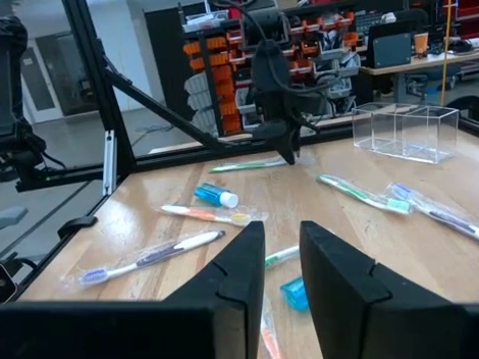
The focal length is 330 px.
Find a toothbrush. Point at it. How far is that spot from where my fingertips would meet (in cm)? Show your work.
Where the fingertips would meet: pixel (282, 233), depth: about 10.9 cm
Toothbrush: pixel (97, 275), depth: about 39.7 cm
Forward = object depth - fingertip depth = 39.7 - 10.9 = 28.8 cm
Right of the fingertips: about -19.6 cm
Down from the fingertips: about 10.1 cm
Straight-line distance = sqrt(forward^2 + right^2 + down^2) = sqrt(28.8^2 + (-19.6)^2 + 10.1^2) = 36.3 cm
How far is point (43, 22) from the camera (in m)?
4.383
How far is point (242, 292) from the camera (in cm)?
6.2
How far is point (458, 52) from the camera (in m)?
2.183
